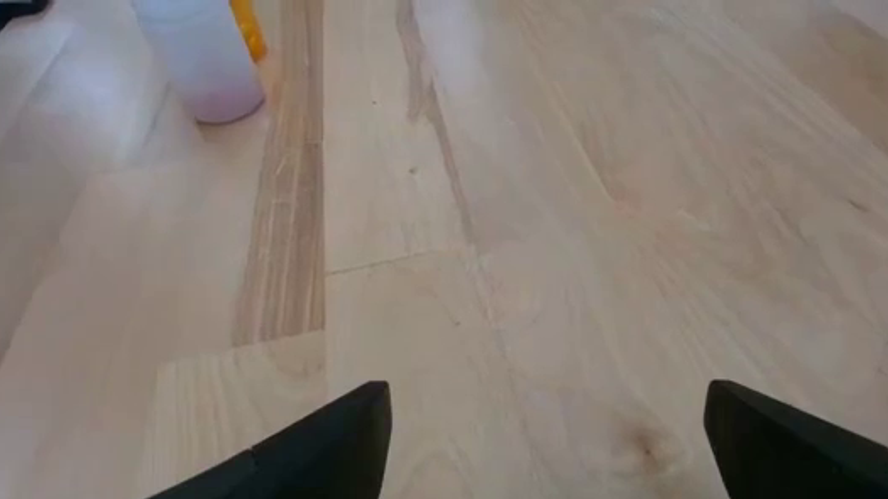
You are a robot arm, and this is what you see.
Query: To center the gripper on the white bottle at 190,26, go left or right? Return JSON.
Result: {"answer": "left"}
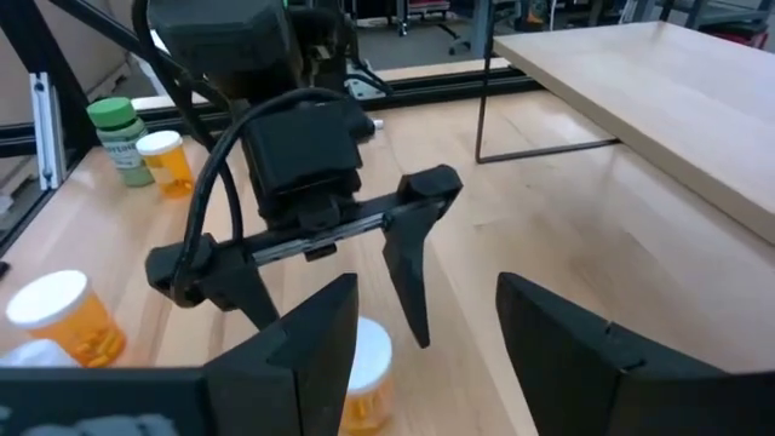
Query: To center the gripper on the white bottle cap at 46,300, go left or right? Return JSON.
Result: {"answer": "left"}
